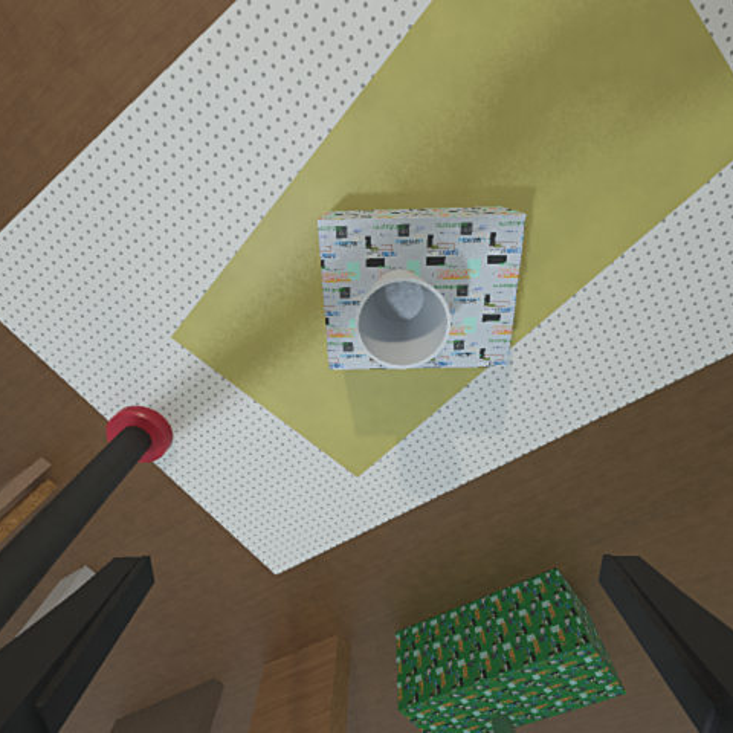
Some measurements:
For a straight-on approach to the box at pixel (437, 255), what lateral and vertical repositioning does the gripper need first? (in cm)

Right by 6.3 cm, up by 5.5 cm.

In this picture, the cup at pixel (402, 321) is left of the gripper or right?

Right.

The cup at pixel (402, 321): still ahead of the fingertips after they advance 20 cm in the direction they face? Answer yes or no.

Yes.

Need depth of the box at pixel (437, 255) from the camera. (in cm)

About 41.3 cm.

